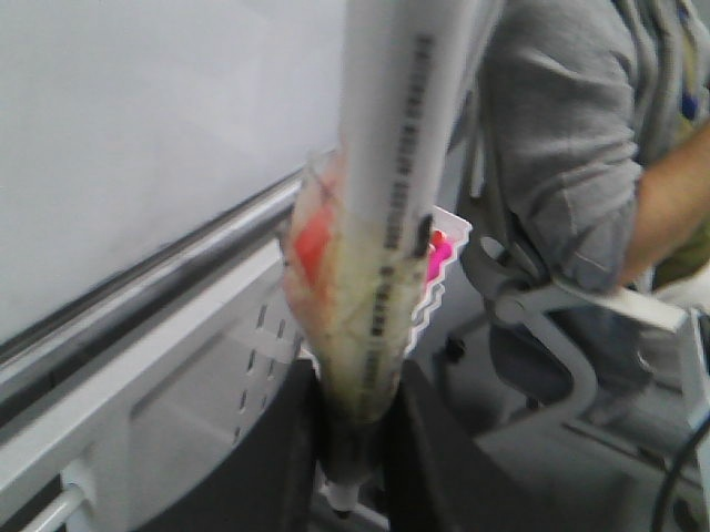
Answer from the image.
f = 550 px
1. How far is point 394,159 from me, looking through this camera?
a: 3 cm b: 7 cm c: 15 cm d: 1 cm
b: 7 cm
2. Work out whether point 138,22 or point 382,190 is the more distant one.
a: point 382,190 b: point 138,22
b: point 138,22
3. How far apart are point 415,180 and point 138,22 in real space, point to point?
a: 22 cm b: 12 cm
b: 12 cm
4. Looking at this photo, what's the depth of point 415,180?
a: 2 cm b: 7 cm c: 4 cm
b: 7 cm
